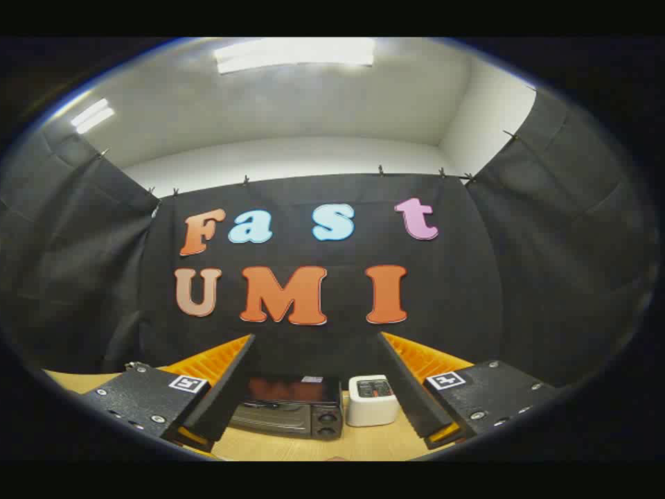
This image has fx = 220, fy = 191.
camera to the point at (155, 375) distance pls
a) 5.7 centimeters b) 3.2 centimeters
a
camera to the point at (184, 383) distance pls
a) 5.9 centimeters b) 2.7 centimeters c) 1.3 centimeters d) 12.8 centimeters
a
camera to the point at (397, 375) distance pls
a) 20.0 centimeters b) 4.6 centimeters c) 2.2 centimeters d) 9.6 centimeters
d
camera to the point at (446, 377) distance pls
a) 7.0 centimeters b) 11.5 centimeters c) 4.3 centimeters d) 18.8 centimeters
a
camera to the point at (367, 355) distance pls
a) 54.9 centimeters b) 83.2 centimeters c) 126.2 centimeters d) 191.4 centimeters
b
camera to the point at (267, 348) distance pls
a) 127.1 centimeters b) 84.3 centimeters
b
